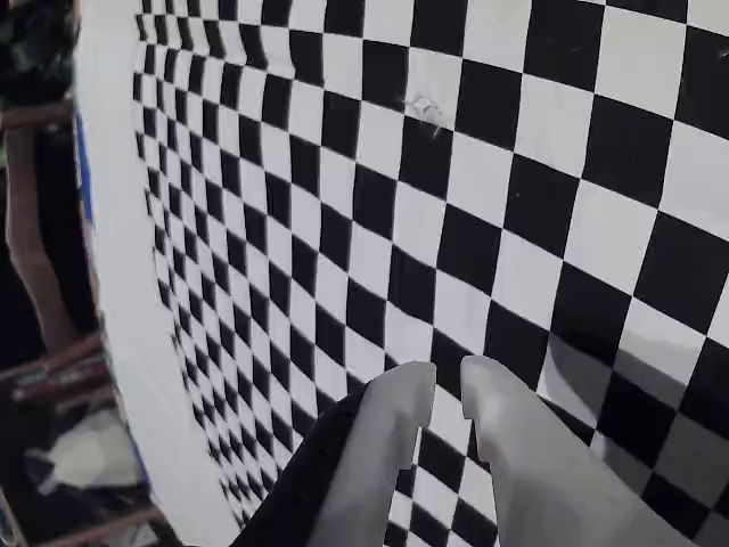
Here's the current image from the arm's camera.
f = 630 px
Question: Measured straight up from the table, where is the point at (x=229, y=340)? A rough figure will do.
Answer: 0 mm

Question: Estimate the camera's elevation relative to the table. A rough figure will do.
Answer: 123 mm

